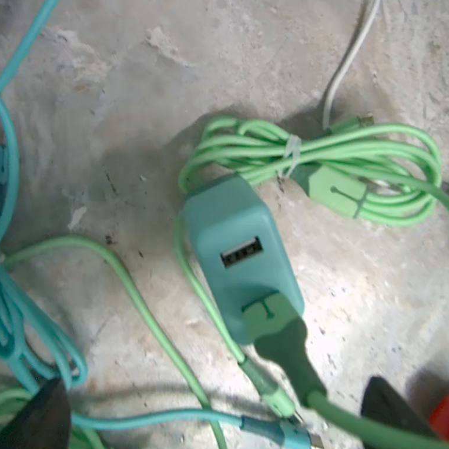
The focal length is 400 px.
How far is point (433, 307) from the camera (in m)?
0.196
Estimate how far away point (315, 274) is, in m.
0.186
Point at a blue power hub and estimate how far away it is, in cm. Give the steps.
Position in the image: (228, 220)
Edge pixels: (203, 274), (282, 241)
Apparent span = sqrt((282 - 203)**2 + (274 - 241)**2) = 86 px
Actual span ~ 2.8 cm
Depth = focal length * actual span / apparent span = 400 * 2.8 / 86 = 13.0 cm
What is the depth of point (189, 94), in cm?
17.9
